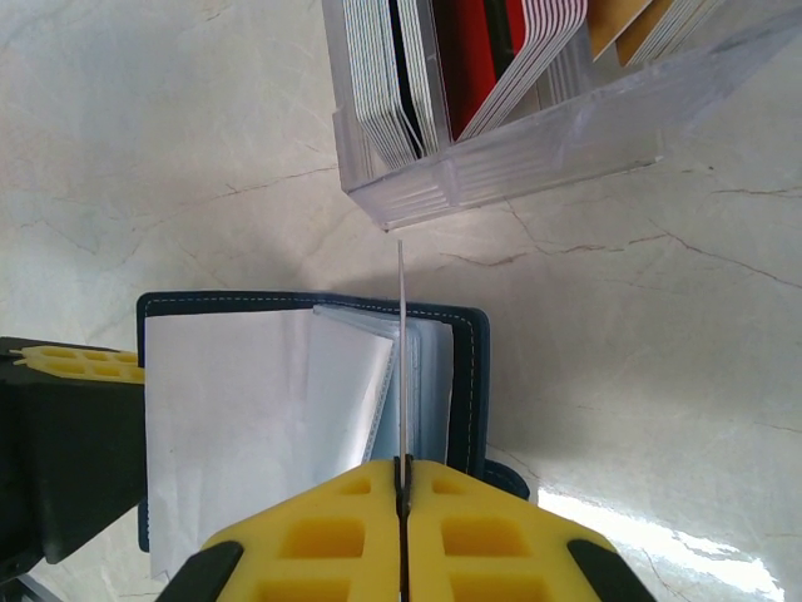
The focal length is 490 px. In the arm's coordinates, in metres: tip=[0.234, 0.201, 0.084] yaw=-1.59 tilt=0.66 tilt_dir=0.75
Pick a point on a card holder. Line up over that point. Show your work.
Card holder: at (469, 322)
Going straight down, the gripper lands at: (482, 432)
Error right in the image ≈ -0.002 m
Error up in the image ≈ 0.030 m
Image right, in the arm's axes = (cos(yaw), sin(yaw)) = (cos(-1.59), sin(-1.59)) = (-0.019, -1.000)
Image up, in the arm's axes = (-sin(yaw), cos(yaw)) = (1.000, -0.019)
Move = error right * image right + error up * image up = -0.002 * (-0.019, -1.000) + 0.030 * (1.000, -0.019) = (0.030, 0.001) m
Goal = tip + move = (0.234, 0.201) + (0.030, 0.001) = (0.264, 0.202) m
Length of the move = sqrt(0.030^2 + 0.001^2) = 0.030 m
Already lined up (within 0.02 m)? 0.030 >= 0.02, so no
